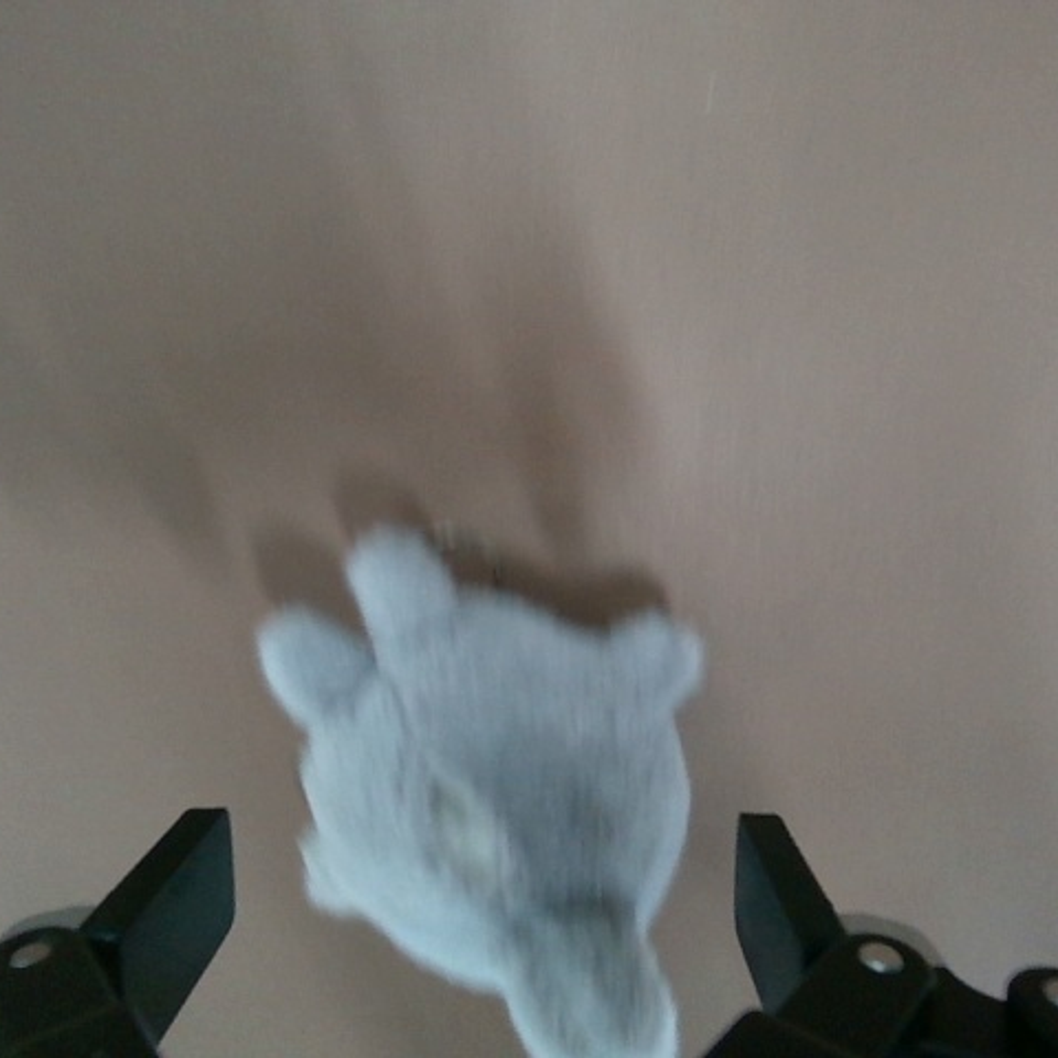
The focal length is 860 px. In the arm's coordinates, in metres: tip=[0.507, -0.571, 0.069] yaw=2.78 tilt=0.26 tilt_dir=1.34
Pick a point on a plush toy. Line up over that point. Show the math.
Plush toy: at (494, 776)
Where the gripper would land: (488, 743)
Offset right in the picture ≈ 0.002 m
Offset up in the picture ≈ -0.008 m
Picture right, in the arm's axes = (cos(yaw), sin(yaw)) = (cos(2.78), sin(2.78)) = (-0.935, 0.354)
Picture up, in the arm's axes = (-sin(yaw), cos(yaw)) = (-0.354, -0.935)
Move = offset right * picture right + offset up * picture up = 0.002 * (-0.935, 0.354) + (-0.008) * (-0.354, -0.935) = (0.001, 0.008) m
Goal = tip + move = (0.507, -0.571) + (0.001, 0.008) = (0.508, -0.563) m
Distance to move = sqrt(0.001^2 + 0.008^2) = 0.008 m
Already lined up (within 0.02 m)? 0.008 < 0.02, so yes
